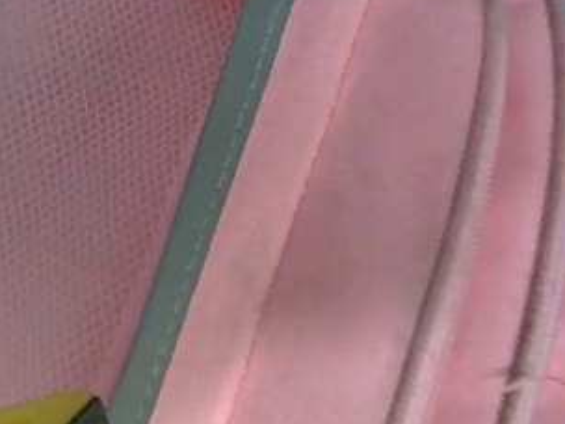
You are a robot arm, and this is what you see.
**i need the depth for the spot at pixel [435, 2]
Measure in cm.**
15.0

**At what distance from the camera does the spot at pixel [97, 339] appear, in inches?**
6.0

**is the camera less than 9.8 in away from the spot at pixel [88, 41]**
yep

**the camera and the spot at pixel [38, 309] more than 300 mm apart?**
nope

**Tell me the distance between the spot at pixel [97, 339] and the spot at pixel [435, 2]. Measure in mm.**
99

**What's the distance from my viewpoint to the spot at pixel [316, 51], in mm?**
147

